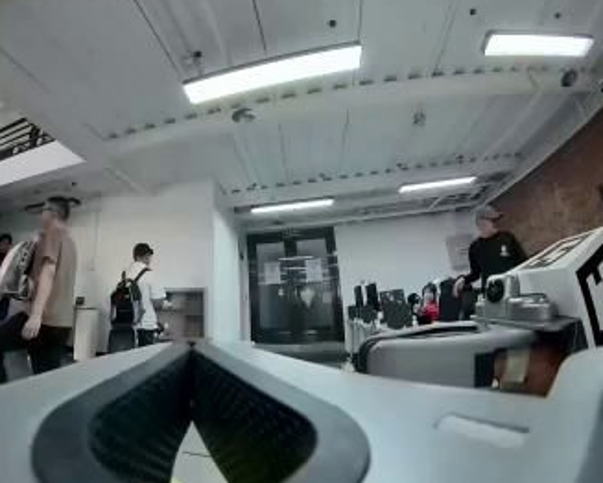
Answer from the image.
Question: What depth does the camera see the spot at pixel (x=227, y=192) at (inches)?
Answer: around 183.7 in

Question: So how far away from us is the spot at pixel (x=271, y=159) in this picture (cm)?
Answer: around 382.6 cm

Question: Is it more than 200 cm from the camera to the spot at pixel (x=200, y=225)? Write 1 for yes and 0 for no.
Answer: 1

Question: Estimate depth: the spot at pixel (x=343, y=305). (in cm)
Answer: around 623.9 cm

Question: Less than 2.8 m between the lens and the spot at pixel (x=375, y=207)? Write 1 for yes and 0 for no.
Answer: 0

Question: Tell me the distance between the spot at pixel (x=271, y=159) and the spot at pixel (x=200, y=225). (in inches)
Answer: around 55.3 in

